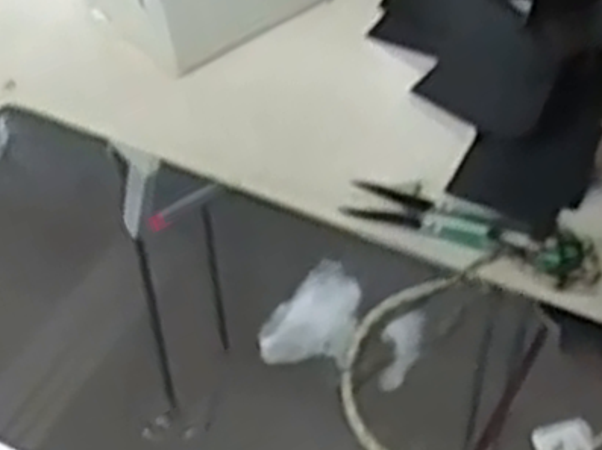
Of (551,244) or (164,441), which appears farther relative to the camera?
(551,244)

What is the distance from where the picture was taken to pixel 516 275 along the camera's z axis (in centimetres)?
49.1

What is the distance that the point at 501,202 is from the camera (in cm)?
54.5

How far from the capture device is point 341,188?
0.539 metres

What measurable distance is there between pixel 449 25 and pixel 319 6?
7.1cm

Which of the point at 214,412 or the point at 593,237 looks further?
the point at 593,237

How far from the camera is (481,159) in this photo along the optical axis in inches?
21.74

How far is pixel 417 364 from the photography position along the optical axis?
468mm

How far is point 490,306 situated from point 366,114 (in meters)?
0.133

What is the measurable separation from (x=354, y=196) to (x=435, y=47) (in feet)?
0.349

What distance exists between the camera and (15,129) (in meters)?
0.548

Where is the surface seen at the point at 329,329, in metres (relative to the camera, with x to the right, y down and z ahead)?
(0.011, 0.041, 0.461)

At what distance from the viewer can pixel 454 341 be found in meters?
0.476

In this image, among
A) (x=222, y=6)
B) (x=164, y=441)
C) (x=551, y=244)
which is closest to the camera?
(x=164, y=441)

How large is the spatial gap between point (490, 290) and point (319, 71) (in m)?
0.168

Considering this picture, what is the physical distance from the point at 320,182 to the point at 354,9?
0.124 metres

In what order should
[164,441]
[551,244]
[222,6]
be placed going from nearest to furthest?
[164,441] < [551,244] < [222,6]

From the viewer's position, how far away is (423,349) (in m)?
0.469

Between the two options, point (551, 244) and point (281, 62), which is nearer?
point (551, 244)

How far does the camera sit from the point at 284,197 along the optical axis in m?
0.540

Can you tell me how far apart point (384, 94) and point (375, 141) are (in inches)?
1.31

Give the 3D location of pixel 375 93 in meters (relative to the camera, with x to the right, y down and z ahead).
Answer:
(0.036, -0.064, 0.581)

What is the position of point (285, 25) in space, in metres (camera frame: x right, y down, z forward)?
(-0.008, -0.104, 0.623)
